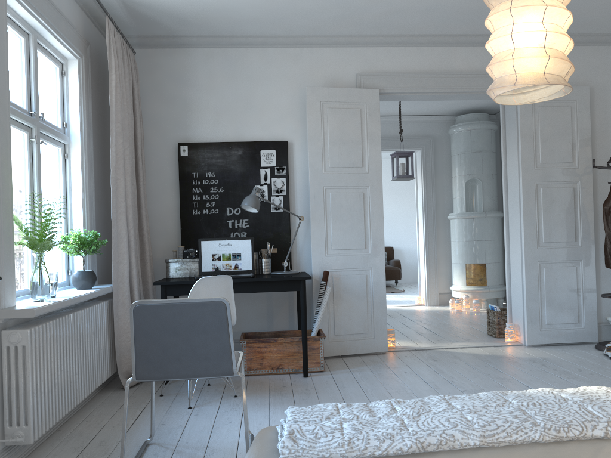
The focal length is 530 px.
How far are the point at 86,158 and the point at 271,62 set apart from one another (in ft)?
6.10

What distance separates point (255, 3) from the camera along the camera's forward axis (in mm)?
3976

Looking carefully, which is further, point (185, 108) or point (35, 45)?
point (185, 108)

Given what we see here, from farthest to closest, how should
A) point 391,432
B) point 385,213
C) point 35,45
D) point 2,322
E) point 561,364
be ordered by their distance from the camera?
1. point 385,213
2. point 561,364
3. point 35,45
4. point 2,322
5. point 391,432

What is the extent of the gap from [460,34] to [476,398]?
13.5 ft

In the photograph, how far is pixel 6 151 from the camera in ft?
8.50

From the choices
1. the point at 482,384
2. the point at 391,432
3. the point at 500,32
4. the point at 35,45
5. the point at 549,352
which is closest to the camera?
the point at 391,432

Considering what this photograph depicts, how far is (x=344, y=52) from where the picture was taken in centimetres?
474

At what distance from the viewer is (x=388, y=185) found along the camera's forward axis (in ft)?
39.0

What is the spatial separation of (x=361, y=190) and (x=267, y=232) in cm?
91

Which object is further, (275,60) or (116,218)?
(275,60)

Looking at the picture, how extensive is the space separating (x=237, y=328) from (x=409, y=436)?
3622 mm

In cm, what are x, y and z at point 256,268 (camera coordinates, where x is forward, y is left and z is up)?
(445, 41, -25)

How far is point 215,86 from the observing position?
4657 mm

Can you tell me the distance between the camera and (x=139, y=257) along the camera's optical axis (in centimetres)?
420

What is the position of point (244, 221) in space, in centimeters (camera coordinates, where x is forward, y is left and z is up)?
(461, 53, 15)

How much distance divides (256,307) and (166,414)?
1.59 meters

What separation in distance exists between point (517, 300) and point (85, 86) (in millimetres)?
4095

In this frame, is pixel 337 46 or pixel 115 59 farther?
pixel 337 46

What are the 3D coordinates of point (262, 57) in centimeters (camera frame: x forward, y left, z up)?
(469, 38, 161)

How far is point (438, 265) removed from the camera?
789 centimetres

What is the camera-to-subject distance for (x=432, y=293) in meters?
7.82

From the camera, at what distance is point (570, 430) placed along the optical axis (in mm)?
1165
